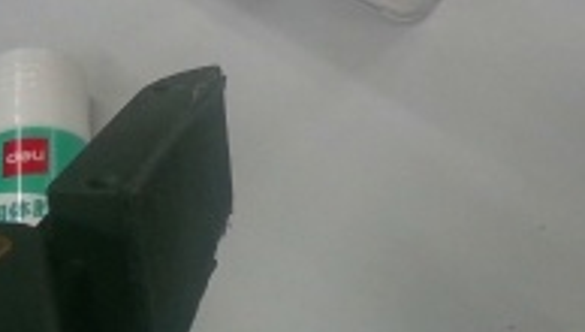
**The glue stick located at <25, 149>: less than 90 millimetres from camera? (yes/no)**
no

**How far from the camera would you say point <459, 236> is? Tell me briefly.**
Around 161 millimetres.

**Please determine how far apart the glue stick located at <25, 149> and point <281, 25> are. Tell me briefly.**
Roughly 79 millimetres in a straight line.

**Can you tell how far point <266, 285> is from the camera? Tell me briefly.**
Somewhere near 165 millimetres.

**Tell me the distance between the camera and point <281, 25>. Tell me briefly.**
About 200 millimetres.

**distance camera point <218, 188>
Tell me briefly.**
96 millimetres from the camera.

**What is the depth value of point <417, 309>? Answer in a sentence.**
It's about 155 millimetres away.

**How far from the camera would you say point <10, 140> is? Tell me briefly.**
Around 169 millimetres.

